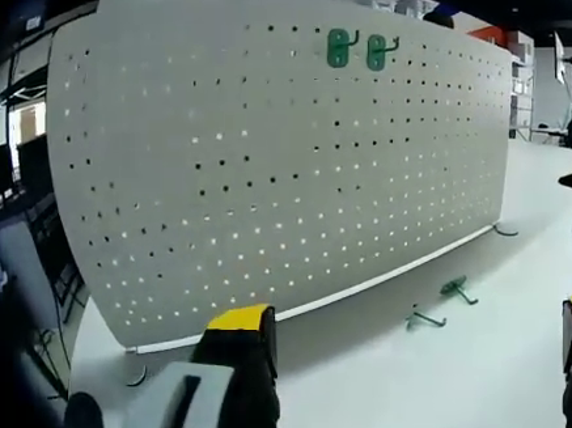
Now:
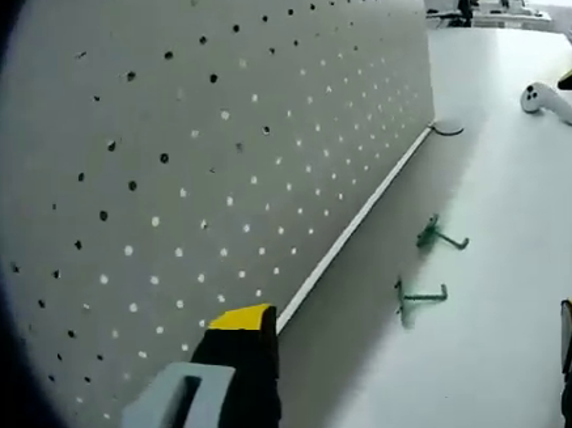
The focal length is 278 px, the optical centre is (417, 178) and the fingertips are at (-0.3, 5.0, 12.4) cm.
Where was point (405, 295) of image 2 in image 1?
[416, 313]
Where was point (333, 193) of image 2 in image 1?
[387, 244]
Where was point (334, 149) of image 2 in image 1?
[398, 217]
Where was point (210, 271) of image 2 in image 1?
[269, 252]
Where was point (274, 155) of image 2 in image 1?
[356, 203]
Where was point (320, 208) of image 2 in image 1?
[373, 249]
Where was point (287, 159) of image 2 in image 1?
[364, 209]
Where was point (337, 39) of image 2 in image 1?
[434, 143]
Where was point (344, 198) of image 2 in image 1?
[394, 251]
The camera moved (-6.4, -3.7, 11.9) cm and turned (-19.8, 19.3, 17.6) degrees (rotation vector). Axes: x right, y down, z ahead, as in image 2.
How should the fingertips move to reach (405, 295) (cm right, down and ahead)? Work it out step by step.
Match in image 1: (416, 313)
Lens distortion: too large to triangulate
Depth ≈ 22.2 cm
Right of the camera ≈ -1.0 cm
Down from the camera ≈ 10.0 cm
Offset = (right, down, depth) − fingertips = (-1.0, 10.0, 22.2) − (-0.3, 5.0, 12.4) = (-0.7, 5.0, 9.8) cm
Between the fingers? no
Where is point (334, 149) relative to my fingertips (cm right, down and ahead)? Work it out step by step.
Match in image 1: (398, 217)
Lens distortion: too large to triangulate
Depth ≈ 25.5 cm
Right of the camera ≈ -7.9 cm
Down from the camera ≈ -2.7 cm
Offset = (right, down, depth) − fingertips = (-7.9, -2.7, 25.5) − (-0.3, 5.0, 12.4) = (-7.6, -7.7, 13.1) cm
Between the fingers? no
